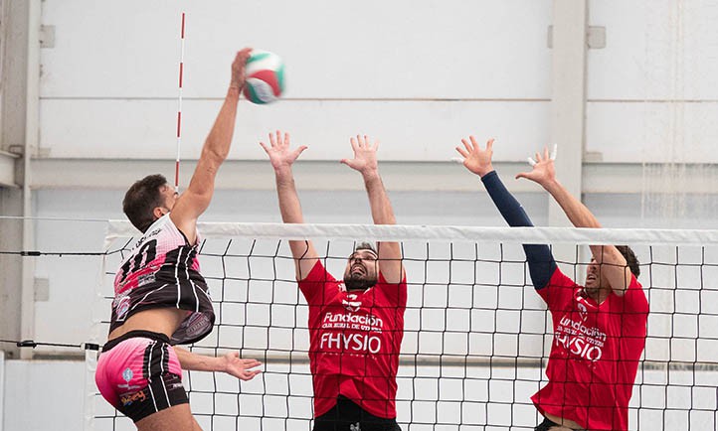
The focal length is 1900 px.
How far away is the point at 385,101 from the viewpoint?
18484 millimetres

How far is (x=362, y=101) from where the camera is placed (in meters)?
18.5

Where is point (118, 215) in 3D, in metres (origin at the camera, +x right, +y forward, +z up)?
(-2.35, 18.59, 0.00)

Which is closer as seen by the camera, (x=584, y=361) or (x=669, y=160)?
(x=584, y=361)

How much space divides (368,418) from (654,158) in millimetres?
8061

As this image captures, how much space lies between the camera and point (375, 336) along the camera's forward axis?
33.1 feet

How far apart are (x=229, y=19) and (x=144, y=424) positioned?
1112 cm

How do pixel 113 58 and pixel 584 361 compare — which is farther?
pixel 113 58

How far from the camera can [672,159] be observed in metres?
17.4

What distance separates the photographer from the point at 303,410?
58.1 feet

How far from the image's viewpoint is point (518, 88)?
1825cm

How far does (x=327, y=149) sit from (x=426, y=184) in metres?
1.08

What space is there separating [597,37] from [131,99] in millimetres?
4613

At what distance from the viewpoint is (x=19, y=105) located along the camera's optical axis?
19.0 metres

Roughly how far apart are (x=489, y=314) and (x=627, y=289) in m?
8.78

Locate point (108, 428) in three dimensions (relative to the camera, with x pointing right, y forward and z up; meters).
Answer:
(-2.33, 17.69, -1.99)

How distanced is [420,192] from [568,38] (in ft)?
6.70

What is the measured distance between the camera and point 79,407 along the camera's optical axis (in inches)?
704

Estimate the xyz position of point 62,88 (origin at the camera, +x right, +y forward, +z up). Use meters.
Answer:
(-2.97, 19.02, 1.27)

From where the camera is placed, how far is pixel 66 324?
1884 centimetres

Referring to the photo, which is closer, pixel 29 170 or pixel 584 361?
pixel 584 361
